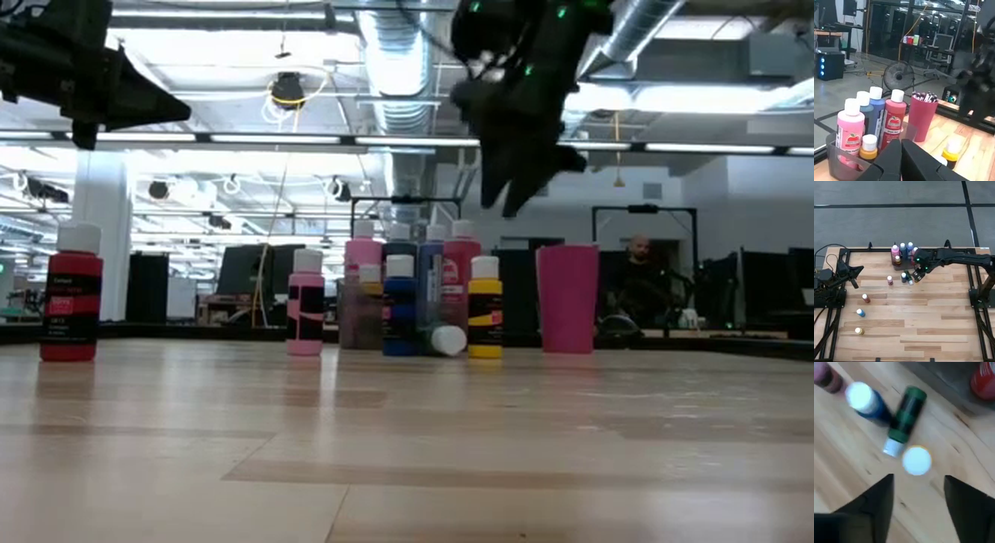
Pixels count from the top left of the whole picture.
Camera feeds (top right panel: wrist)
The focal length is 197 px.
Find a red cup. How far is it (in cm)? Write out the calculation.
Pixel: (922, 116)
Opposite edges: (908, 114), (932, 118)
Size in pixels = √((932 - 908)² + (118 - 114)²) = 24 px
Actual size ≈ 6.7 cm
Distance = focal length · actual size / size in pixels = 197 · 6.7 / 24 = 55.0 cm
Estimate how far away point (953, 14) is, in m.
4.361
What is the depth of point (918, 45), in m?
4.072
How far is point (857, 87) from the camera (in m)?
3.571
